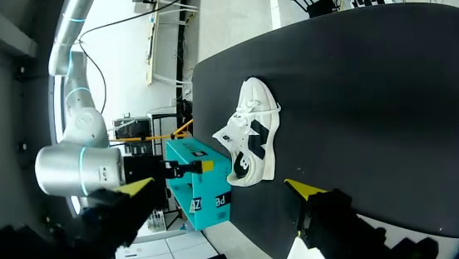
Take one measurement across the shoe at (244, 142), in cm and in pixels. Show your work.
Actual size ≈ 28.1 cm
Endpoints: (241, 186), (250, 77)
Size in the image = √((250 − 241)² + (186 − 77)²) = 109 px
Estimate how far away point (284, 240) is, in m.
0.400
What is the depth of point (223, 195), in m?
0.636
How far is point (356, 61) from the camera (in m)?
0.234
